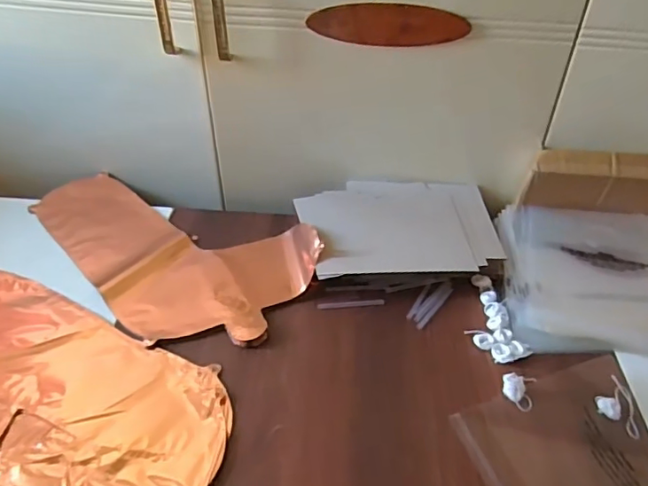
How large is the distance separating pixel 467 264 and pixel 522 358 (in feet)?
0.43

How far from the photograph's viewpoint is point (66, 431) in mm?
502

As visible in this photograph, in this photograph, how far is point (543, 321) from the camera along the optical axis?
0.58 metres

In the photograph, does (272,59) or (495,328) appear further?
(272,59)

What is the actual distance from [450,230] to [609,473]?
332 millimetres

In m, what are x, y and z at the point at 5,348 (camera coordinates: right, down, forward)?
(-0.333, 0.111, 0.572)

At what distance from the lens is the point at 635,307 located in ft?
1.98

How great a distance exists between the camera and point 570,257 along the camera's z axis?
0.65m

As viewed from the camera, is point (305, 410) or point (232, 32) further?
point (232, 32)

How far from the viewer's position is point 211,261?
67.0 centimetres

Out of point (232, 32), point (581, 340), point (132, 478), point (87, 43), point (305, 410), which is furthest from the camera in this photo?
point (87, 43)

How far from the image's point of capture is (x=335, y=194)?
0.74 meters

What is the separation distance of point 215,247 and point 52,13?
0.56 metres

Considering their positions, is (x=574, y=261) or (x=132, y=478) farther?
(x=574, y=261)

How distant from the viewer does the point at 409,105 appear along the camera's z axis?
2.447 feet

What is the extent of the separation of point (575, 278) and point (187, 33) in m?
0.57

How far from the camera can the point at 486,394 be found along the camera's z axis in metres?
0.53

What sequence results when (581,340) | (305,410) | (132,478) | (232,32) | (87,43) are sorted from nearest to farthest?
(132,478)
(305,410)
(581,340)
(232,32)
(87,43)

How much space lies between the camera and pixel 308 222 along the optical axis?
68.4cm

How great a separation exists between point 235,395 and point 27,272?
1.077 ft

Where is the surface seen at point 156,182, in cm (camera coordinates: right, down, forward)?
(-34.9, -12.7, 111.7)

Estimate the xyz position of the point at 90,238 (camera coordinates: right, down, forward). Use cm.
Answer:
(-30.7, -0.7, 71.3)

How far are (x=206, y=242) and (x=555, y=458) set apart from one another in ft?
1.60
